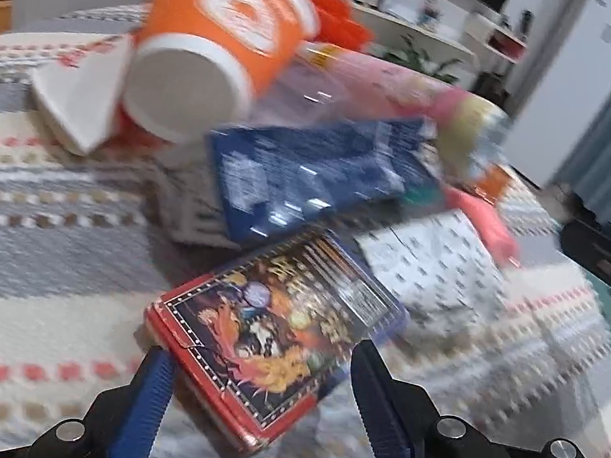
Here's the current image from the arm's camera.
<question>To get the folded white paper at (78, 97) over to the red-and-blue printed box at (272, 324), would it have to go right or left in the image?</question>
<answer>Right.</answer>
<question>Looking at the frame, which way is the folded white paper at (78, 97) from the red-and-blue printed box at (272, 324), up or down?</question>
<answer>Up.</answer>
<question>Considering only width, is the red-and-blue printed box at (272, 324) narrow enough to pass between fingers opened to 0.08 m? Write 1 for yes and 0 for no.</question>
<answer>1</answer>
